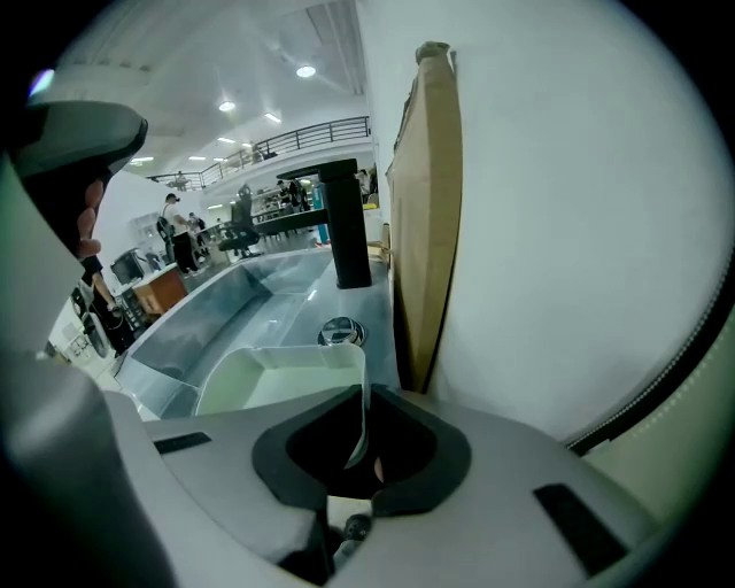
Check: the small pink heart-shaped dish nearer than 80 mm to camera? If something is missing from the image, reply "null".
null
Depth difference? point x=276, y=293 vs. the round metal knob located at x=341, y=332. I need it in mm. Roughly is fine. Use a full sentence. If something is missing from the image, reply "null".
The additional distance from the camera to point x=276, y=293, beyond the round metal knob located at x=341, y=332, is 368 mm.
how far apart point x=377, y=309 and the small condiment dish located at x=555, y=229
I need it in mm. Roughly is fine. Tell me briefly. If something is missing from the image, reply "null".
null
